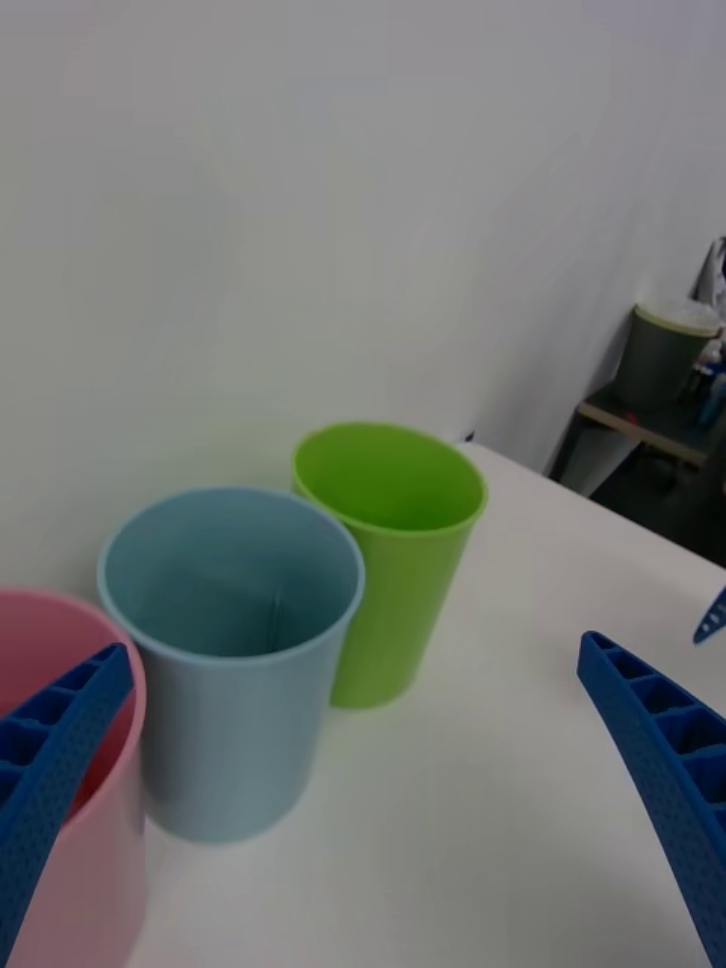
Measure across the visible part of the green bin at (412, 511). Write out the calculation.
Real size ~ 22.3 cm
Edge pixels: (379, 424), (420, 658)
Size in the image = sqrt((420 - 379)**2 + (658 - 424)**2) = 238 px
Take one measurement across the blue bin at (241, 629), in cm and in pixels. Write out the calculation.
Real size ~ 25.7 cm
Edge pixels: (211, 488), (284, 813)
Size in the image = sqrt((284 - 211)**2 + (813 - 488)**2) = 333 px
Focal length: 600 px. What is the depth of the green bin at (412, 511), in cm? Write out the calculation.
Distance = focal length * real size / size in the image = 600 * 22.3 / 238 = 56.2 cm
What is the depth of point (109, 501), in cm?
48.7
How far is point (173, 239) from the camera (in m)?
0.42
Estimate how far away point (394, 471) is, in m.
0.58
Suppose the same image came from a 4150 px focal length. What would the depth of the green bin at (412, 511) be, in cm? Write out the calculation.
Distance = focal length * real size / size in the image = 4150 * 22.3 / 238 = 388.8 cm
